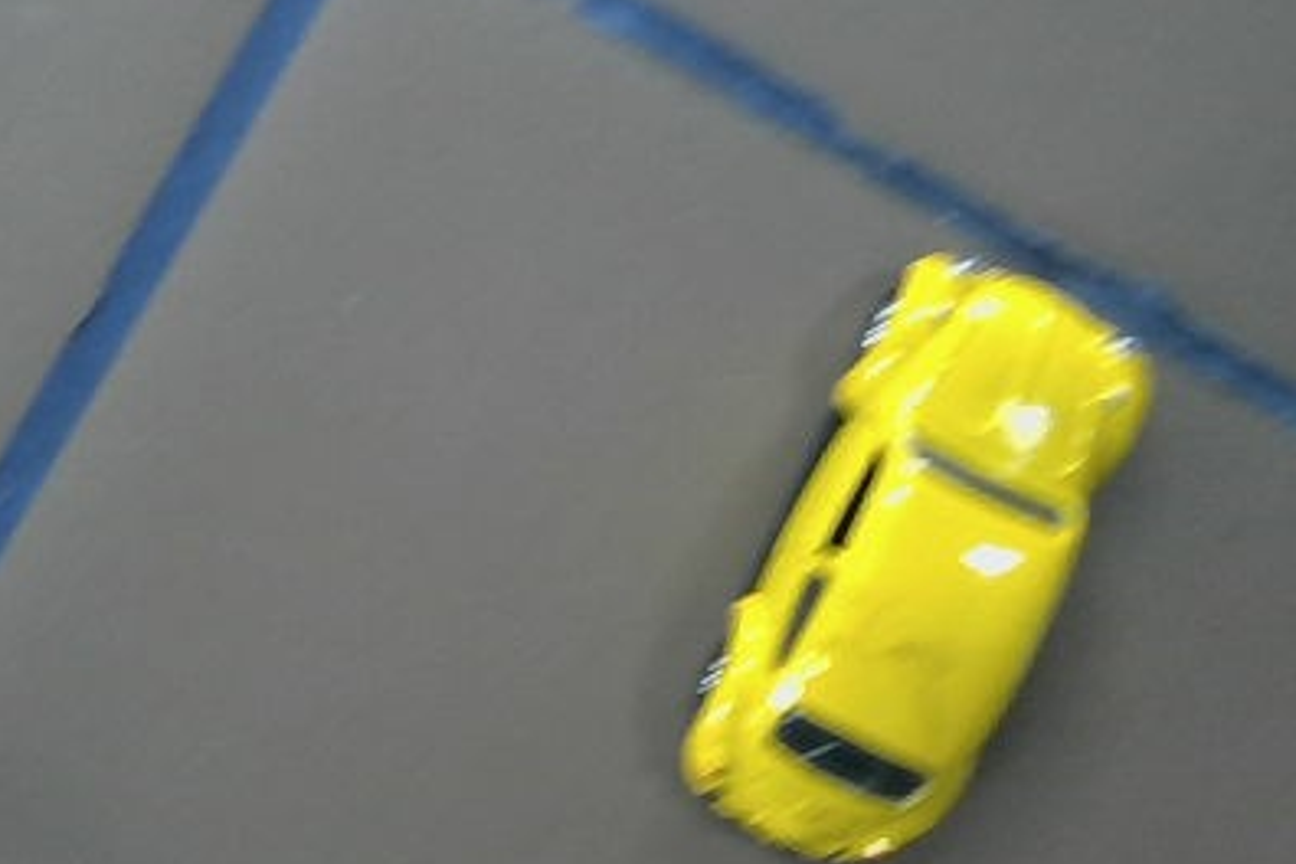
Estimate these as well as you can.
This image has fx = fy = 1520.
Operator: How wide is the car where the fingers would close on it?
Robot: Approximately 5.0 cm.
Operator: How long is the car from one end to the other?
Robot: Approximately 11.9 cm.
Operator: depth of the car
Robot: Approximately 28.1 cm.
